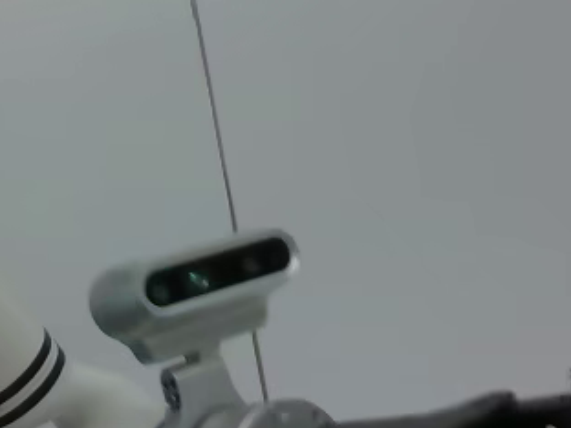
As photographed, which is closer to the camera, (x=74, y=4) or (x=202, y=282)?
(x=202, y=282)

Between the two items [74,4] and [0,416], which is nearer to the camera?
[0,416]

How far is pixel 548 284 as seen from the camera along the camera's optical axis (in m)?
0.907

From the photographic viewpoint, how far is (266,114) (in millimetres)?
857

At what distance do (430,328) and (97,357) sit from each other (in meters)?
0.264

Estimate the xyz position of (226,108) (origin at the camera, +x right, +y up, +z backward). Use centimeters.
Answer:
(-4.6, 8.1, -85.1)

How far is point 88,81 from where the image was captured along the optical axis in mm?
833

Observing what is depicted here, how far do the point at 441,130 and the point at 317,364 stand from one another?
210 millimetres

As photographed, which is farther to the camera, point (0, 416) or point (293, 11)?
point (293, 11)

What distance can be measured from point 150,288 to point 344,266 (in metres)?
0.360

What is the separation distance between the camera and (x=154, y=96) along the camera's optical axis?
84.2 cm

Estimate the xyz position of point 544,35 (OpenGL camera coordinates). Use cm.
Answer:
(20.7, 14.3, -89.3)

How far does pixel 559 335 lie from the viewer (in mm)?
912

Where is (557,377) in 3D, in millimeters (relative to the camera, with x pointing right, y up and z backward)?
(217, -131, -914)

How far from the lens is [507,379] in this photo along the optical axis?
2.981 feet

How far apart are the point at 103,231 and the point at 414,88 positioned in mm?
268

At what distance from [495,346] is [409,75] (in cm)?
22.8

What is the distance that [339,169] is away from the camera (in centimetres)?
87.1

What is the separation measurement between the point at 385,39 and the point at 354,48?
26 mm

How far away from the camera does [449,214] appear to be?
2.920 feet

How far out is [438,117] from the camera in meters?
0.882
